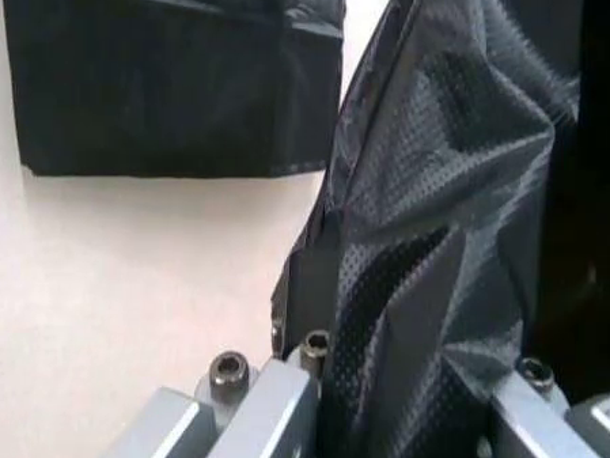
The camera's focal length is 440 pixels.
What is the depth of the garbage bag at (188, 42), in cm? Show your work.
True size ≈ 30.3 cm
Edges: (8, 42), (341, 42)
Apparent size = 341 - 8 = 333 px
Distance = focal length · true size / apparent size = 440 · 30.3 / 333 = 40.0 cm
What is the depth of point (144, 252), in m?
0.472
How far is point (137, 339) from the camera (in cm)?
50.2
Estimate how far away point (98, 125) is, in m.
0.378
